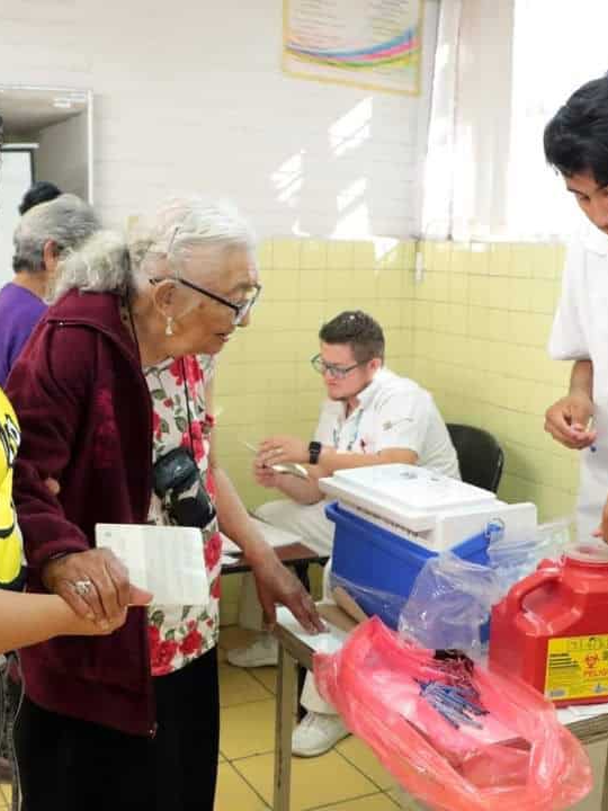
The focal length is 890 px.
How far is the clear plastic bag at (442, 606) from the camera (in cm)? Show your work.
Endpoints: (449, 552), (426, 649)
Actual size: about 18.1 cm
Apparent size = sqrt((449 - 426)^2 + (649 - 552)^2) = 100 px
Distance = focal length * actual size / apparent size = 890 * 18.1 / 100 = 161.1 cm
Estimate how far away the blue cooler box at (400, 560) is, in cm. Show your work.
Endpoints: (331, 562), (488, 562)
Actual size: about 31.6 cm
Apparent size = 488 - 331 = 157 px
Distance = focal length * actual size / apparent size = 890 * 31.6 / 157 = 179.1 cm
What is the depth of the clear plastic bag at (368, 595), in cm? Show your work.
Endpoints: (328, 581), (407, 602)
Actual size: about 16.6 cm
Apparent size = sqrt((407 - 328)^2 + (602 - 581)^2) = 82 px
Distance = focal length * actual size / apparent size = 890 * 16.6 / 82 = 180.2 cm
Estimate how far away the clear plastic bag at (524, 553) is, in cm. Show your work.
Endpoints: (494, 573), (568, 521)
Actual size: about 17.2 cm
Apparent size = sqrt((568 - 494)^2 + (573 - 521)^2) = 90 px
Distance = focal length * actual size / apparent size = 890 * 17.2 / 90 = 170.1 cm
